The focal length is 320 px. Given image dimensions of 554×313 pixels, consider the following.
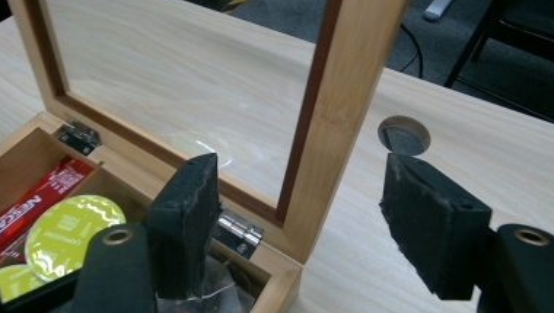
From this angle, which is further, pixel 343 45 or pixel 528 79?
pixel 528 79

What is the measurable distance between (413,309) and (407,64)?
1253 mm

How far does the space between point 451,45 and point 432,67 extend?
0.179 meters

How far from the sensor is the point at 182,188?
7.8 cm

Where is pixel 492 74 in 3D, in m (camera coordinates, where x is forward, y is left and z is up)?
(1.245, -0.846, 0.322)

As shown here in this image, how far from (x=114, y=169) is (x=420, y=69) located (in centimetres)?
132.2

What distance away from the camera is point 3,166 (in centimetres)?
22.1

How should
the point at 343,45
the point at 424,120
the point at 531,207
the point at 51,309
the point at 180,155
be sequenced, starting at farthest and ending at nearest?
the point at 424,120, the point at 531,207, the point at 180,155, the point at 343,45, the point at 51,309

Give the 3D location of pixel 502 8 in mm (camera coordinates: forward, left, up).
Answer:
(805, -573, 379)

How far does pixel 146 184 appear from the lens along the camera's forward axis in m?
0.201

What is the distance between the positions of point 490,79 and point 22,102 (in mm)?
1445

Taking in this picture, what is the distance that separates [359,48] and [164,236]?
82mm

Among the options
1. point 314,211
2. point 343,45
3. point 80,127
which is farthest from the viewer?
point 80,127

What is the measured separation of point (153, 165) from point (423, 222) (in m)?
0.168

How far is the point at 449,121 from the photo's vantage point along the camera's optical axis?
0.320 meters

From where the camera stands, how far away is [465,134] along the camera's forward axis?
0.310 metres

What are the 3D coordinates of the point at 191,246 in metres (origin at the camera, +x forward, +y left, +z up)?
(0.073, 0.020, -0.021)

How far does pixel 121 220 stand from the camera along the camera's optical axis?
19.3cm

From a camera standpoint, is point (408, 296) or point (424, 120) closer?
point (408, 296)

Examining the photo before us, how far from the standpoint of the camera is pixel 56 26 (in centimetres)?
19.7

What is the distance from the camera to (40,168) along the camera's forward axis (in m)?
0.244

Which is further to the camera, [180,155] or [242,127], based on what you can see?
[180,155]

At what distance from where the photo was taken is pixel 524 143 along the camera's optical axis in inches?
11.93
